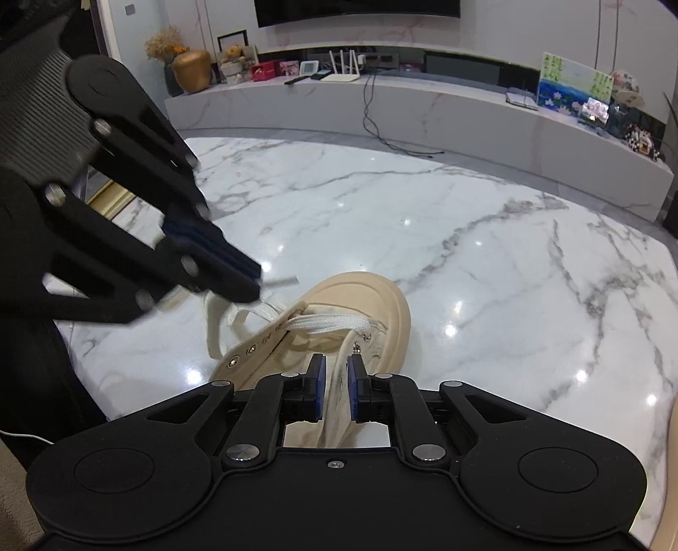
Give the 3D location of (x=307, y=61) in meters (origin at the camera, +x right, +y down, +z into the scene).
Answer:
(-0.177, -1.353, 1.574)

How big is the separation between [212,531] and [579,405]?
0.303 meters

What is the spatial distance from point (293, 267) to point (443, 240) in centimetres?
18.0

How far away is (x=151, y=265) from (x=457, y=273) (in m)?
0.303

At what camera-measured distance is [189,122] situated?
2.073 m

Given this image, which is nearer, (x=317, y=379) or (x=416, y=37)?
(x=317, y=379)

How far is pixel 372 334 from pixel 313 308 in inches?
1.99

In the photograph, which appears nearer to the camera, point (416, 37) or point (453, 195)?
point (453, 195)

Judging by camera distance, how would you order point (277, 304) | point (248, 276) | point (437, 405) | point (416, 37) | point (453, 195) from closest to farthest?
point (437, 405) < point (248, 276) < point (277, 304) < point (453, 195) < point (416, 37)

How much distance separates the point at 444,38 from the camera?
3.820 feet

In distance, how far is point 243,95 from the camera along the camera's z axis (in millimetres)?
1702

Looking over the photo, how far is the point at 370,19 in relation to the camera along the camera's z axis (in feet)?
4.063

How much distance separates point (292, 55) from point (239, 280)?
2.071 metres

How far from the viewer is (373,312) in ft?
0.746

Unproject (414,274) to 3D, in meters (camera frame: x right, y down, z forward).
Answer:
(0.083, -0.012, 0.332)

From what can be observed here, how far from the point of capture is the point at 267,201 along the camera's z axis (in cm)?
45.5

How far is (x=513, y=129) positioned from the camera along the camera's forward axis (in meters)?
1.137

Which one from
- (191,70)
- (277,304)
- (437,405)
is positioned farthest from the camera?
(191,70)

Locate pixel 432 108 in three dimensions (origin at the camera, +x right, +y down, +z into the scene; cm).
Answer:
(45.0, -82.7, 127.4)

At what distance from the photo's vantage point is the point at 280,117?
1705mm

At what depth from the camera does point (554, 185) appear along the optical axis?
3.798ft

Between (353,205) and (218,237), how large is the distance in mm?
317

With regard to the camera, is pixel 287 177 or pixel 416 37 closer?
pixel 287 177
